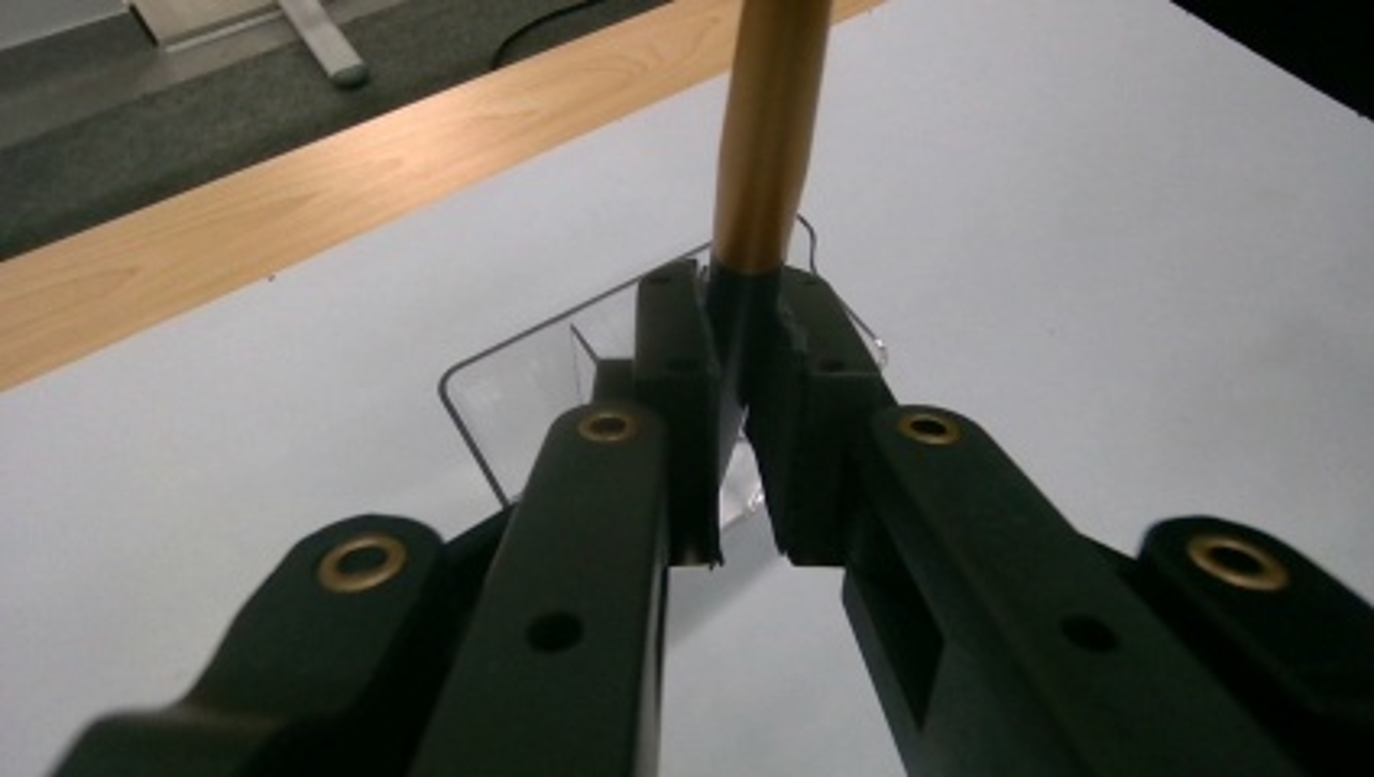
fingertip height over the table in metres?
0.181 m
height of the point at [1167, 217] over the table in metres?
0.000 m
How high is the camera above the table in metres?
0.272 m
